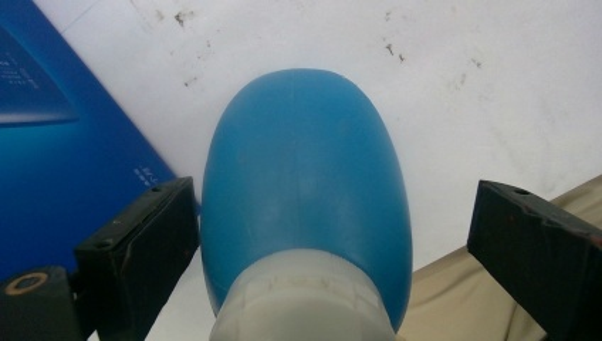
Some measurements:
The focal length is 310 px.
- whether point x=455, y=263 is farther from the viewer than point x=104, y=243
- yes
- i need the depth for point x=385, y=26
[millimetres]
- 210 millimetres or so.
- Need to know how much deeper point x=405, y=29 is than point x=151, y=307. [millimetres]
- Something like 137 millimetres.
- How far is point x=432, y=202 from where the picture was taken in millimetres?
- Its depth is about 245 millimetres.
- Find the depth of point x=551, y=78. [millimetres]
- That's 219 millimetres.
